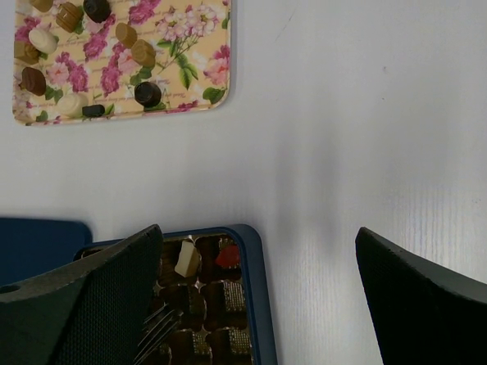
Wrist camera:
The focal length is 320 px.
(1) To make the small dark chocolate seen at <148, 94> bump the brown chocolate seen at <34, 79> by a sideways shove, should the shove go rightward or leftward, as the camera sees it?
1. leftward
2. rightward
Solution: 1
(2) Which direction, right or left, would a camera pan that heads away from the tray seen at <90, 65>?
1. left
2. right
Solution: 2
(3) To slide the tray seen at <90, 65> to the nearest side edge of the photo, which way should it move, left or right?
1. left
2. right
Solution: 1
